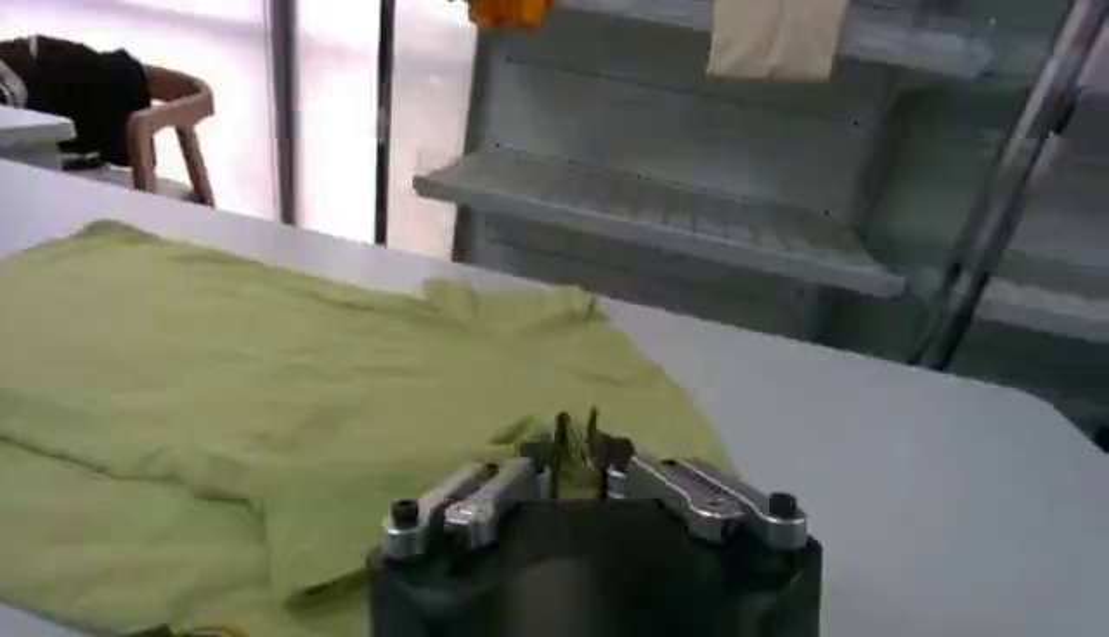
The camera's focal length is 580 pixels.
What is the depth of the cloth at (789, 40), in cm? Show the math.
Real size ≈ 18.7 cm
Opposite edges: (713, 40), (837, 40)
Apparent size = 837 - 713 = 124 px
Distance from the camera = focal length * real size / apparent size = 580 * 18.7 / 124 = 87.5 cm
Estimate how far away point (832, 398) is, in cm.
42.5
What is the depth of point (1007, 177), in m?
0.809
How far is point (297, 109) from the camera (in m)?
1.726
